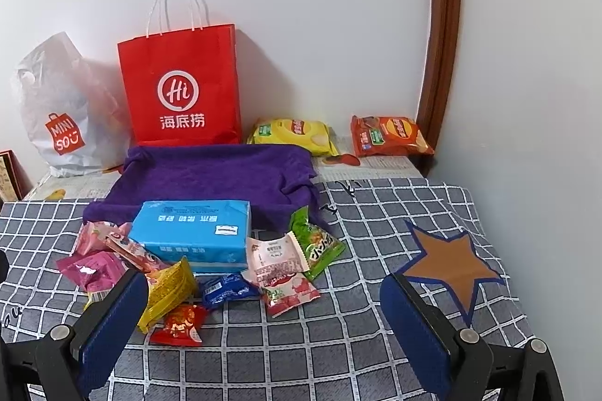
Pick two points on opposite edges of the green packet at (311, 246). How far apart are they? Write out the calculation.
True size ≈ 7.3 cm
Endpoints: (290, 225), (329, 264)
Size in pixels = √((329 - 290)² + (264 - 225)²) = 55 px
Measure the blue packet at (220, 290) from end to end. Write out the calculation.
True size ≈ 6.0 cm
Endpoints: (199, 296), (250, 283)
Size in pixels = √((250 - 199)² + (296 - 283)²) = 53 px
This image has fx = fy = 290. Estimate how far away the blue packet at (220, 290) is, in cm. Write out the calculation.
Depth = focal length × true size / size in pixels = 290 × 6.0 / 53 = 32.8 cm
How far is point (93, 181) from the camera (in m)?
0.54
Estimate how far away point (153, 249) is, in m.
0.33
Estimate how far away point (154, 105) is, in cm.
53.2
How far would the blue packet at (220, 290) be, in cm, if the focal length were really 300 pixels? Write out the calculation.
Depth = focal length × true size / size in pixels = 300 × 6.0 / 53 = 34.0 cm
